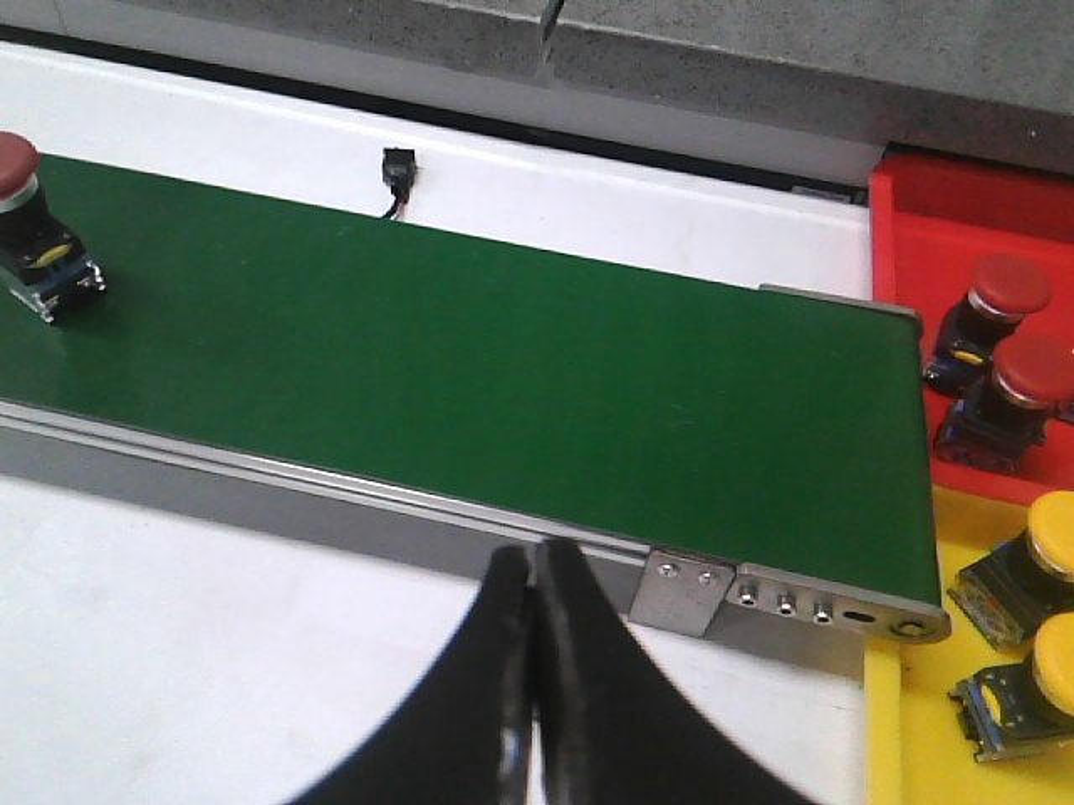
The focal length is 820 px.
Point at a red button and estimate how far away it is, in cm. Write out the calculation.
Position in the image: (1012, 284)
Endpoints: (974, 283), (1049, 283)
Size in the image = 1049 - 974 = 75 px
Real size ~ 3.6 cm
Depth = focal length * real size / size in the image = 820 * 3.6 / 75 = 39.4 cm
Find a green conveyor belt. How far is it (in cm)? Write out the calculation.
Position in the image: (658, 410)
Endpoints: (110, 288), (925, 461)
Size in the image = sqrt((925 - 110)**2 + (461 - 288)**2) = 833 px
Real size ~ 36.7 cm
Depth = focal length * real size / size in the image = 820 * 36.7 / 833 = 36.1 cm
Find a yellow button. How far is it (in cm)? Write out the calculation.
Position in the image: (1053, 649)
Endpoints: (1053, 616), (1053, 703)
Size in the image = 703 - 616 = 87 px
Real size ~ 3.0 cm
Depth = focal length * real size / size in the image = 820 * 3.0 / 87 = 28.3 cm
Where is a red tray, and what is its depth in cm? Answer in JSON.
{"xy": [945, 213], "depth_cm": 54.0}
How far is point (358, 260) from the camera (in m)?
0.400
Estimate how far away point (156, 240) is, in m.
0.403
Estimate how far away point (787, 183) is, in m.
0.559
